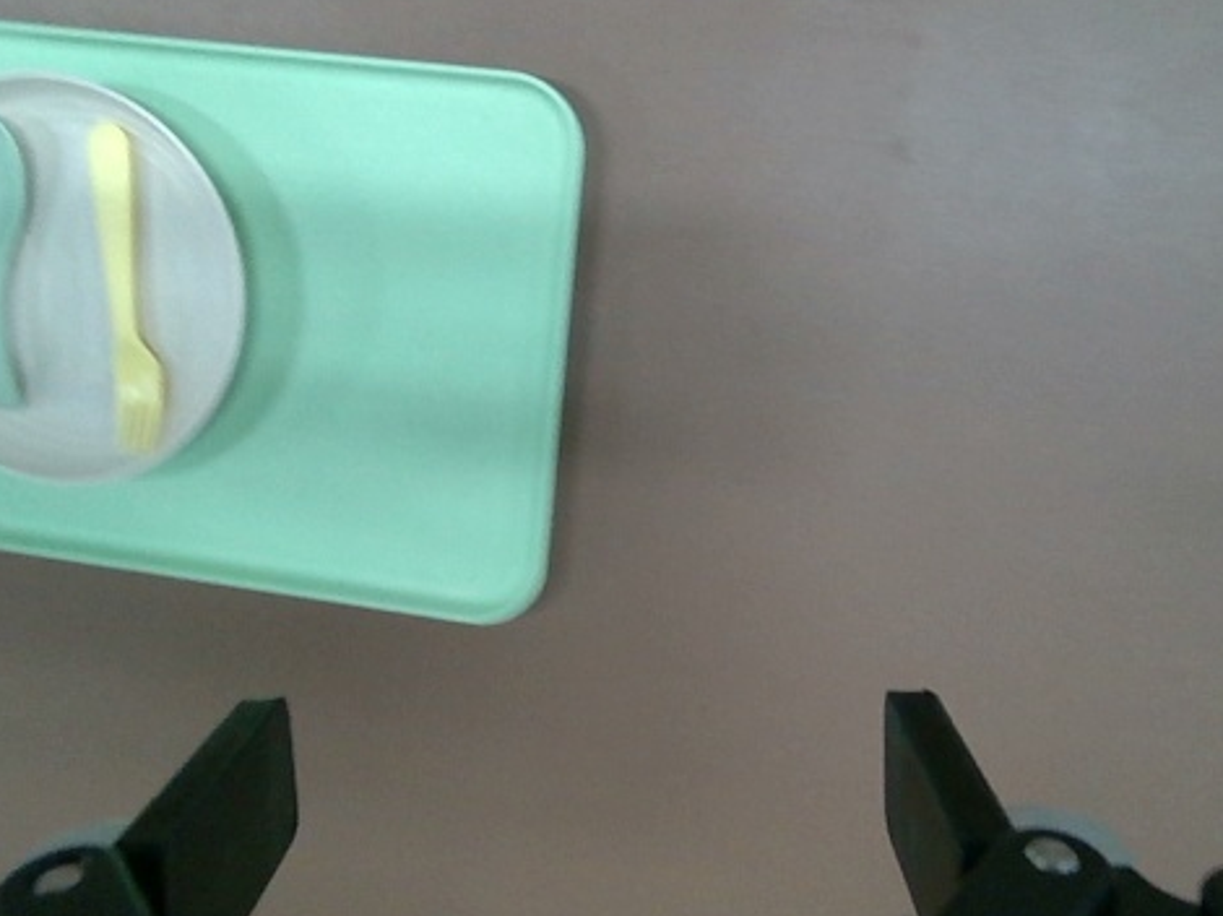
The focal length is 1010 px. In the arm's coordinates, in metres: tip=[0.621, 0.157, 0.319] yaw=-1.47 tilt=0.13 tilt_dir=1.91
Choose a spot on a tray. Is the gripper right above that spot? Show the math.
Tray: at (376, 459)
Going straight down, the gripper lands at: (713, 373)
Offset right in the image: about -0.165 m
Offset up in the image: about -0.044 m
Image right, in the arm's axes = (cos(yaw), sin(yaw)) = (cos(-1.47), sin(-1.47)) = (0.101, -0.995)
Image up, in the arm's axes = (-sin(yaw), cos(yaw)) = (0.995, 0.101)
Move = offset right * image right + offset up * image up = -0.165 * (0.101, -0.995) + (-0.044) * (0.995, 0.101) = (-0.060, 0.160) m
Target = tip + move = (0.621, 0.157) + (-0.060, 0.160) = (0.561, 0.317) m
Distance to move = sqrt((-0.060)^2 + 0.160^2) = 0.171 m
Lined up (within 0.02 m)? 0.171 >= 0.02, so no
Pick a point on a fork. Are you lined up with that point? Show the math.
Fork: at (139, 373)
Going straight down, the gripper lands at: (713, 373)
Offset right in the image: about -0.281 m
Offset up in the image: about -0.001 m
Image right, in the arm's axes = (cos(yaw), sin(yaw)) = (cos(-1.47), sin(-1.47)) = (0.101, -0.995)
Image up, in the arm's axes = (-sin(yaw), cos(yaw)) = (0.995, 0.101)
Move = offset right * image right + offset up * image up = -0.281 * (0.101, -0.995) + (-0.001) * (0.995, 0.101) = (-0.029, 0.279) m
Target = tip + move = (0.621, 0.157) + (-0.029, 0.279) = (0.592, 0.436) m
Distance to move = sqrt((-0.029)^2 + 0.279^2) = 0.281 m
Lined up (within 0.02 m)? 0.281 >= 0.02, so no
